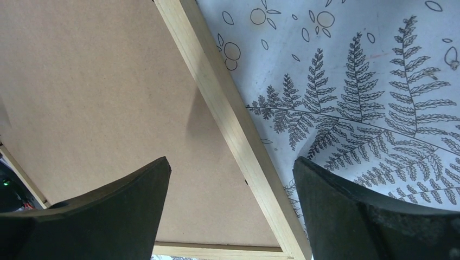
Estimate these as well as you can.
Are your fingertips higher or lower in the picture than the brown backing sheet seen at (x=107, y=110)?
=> lower
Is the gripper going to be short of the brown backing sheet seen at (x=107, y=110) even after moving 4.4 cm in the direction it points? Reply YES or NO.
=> YES
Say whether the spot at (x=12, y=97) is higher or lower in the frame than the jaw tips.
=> higher
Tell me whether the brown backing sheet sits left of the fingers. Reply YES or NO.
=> YES
